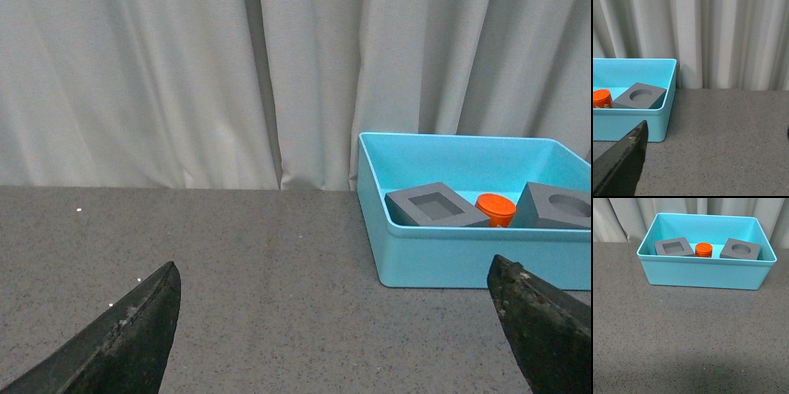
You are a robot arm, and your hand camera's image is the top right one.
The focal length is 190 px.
(1) how much do i slide the jaws over and up or down so they're lined up on the blue box seen at 605,126
In millimeters, please.
Solution: The alignment correction needed for the blue box seen at 605,126 in the end effector's frame is 200mm left and 210mm down.
(2) The orange cylinder seen at 600,98, left of the hand or right of it?
Solution: The lateral correction needed for the orange cylinder seen at 600,98 is to the left.
(3) From the camera, how far is the orange cylinder seen at 600,98 (millimeters)?
Solution: In this image, the depth of the orange cylinder seen at 600,98 is roughly 434mm.
(4) How far does the TCP still need to travel forward to reach the level of the blue box seen at 605,126 (millimeters)?
Solution: The gripper's remaining advance to be level with the blue box seen at 605,126 is 222mm.
